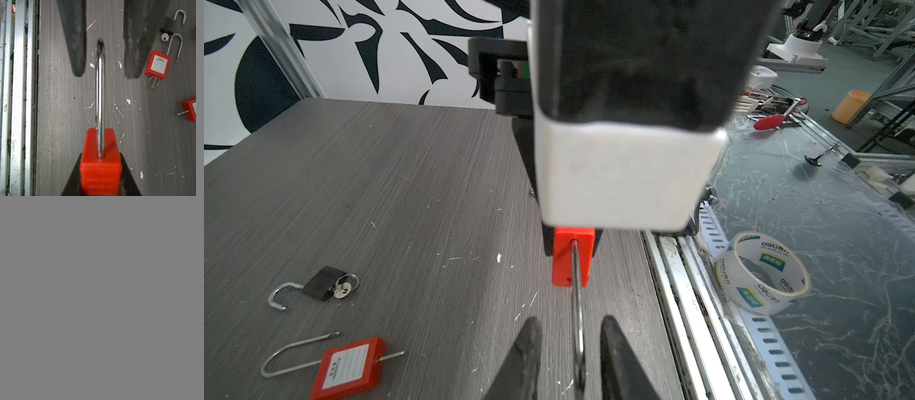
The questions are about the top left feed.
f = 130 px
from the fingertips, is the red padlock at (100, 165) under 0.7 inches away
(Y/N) N
